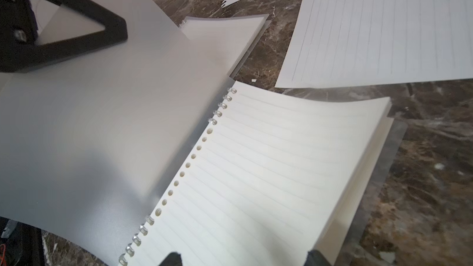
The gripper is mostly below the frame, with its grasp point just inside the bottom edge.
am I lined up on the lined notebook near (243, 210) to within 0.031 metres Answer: yes
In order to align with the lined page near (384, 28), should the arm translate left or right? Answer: right
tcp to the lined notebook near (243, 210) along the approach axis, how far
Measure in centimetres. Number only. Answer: 5.0
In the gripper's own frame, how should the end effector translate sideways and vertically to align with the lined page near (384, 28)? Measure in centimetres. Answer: right: 12.2 and up: 9.9
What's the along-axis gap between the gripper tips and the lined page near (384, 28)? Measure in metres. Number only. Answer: 0.138
